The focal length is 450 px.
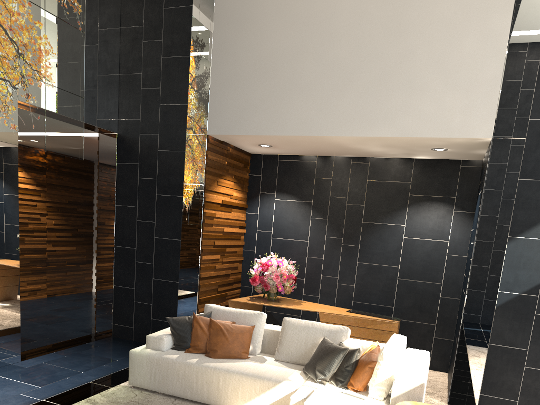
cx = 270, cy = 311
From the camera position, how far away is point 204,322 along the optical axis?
15.2 ft

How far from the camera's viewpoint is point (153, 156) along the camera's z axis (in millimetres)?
5930

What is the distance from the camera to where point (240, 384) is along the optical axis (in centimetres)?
417

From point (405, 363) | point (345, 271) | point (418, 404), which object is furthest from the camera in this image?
point (345, 271)

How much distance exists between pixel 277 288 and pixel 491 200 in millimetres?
2760

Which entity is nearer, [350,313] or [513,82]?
[513,82]

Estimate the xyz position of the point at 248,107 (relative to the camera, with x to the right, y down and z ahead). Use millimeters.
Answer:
(-259, -2416, 5374)

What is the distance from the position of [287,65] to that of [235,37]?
0.75m

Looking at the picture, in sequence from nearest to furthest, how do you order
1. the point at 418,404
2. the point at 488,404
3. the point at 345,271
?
the point at 418,404 → the point at 488,404 → the point at 345,271

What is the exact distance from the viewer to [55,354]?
5561 millimetres

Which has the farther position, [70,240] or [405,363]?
[70,240]

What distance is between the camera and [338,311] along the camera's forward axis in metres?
5.96

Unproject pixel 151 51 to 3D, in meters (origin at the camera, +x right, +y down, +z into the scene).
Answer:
(-1.50, -3.28, 5.74)

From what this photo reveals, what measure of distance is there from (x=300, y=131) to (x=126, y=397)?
3461 mm

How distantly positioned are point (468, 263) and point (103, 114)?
16.0 ft

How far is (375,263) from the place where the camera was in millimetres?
6351

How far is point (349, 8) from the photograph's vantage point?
15.8 ft

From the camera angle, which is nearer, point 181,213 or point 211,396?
point 211,396

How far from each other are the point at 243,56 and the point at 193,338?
336 cm

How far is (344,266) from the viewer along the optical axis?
652 cm

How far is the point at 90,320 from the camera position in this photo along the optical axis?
24.4 ft

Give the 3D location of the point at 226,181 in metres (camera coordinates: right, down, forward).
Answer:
(-0.60, -1.78, 6.23)

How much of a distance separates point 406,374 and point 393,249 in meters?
2.99
